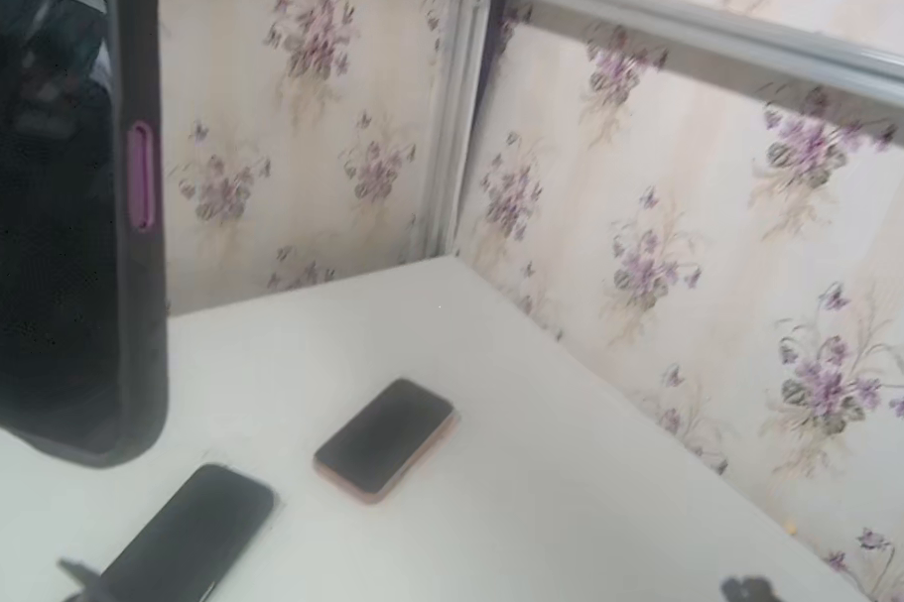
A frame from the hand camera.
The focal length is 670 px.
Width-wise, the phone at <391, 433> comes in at 7.0 centimeters.
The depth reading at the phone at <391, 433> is 64.0 centimeters.
